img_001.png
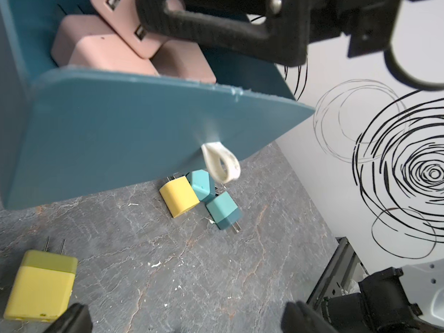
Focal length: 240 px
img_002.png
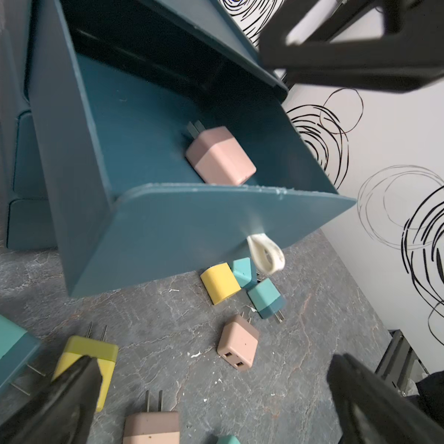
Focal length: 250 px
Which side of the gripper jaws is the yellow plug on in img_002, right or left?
Left.
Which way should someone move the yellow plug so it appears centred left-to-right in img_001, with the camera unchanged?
Right.
